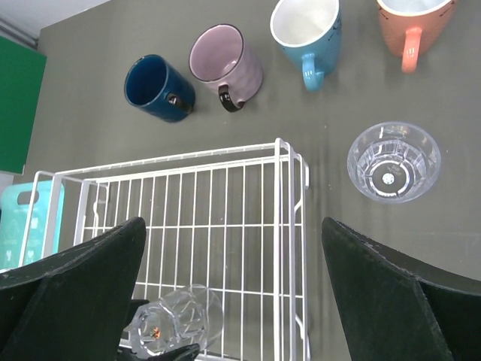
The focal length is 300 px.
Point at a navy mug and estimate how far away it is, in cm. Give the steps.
Location: (169, 105)
Edges: (131, 66), (185, 117)
Apparent span = √((185 − 131)² + (117 − 66)²) = 74 px
True span ≈ 11.8 cm
Depth = focal length × true span / apparent span = 300 × 11.8 / 74 = 47.8 cm
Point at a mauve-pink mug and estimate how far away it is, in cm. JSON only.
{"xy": [222, 62], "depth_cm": 48.7}
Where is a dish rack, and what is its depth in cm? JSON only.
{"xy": [222, 210], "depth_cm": 45.8}
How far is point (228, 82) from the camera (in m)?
0.410
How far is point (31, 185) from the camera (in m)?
0.684
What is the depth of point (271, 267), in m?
0.408
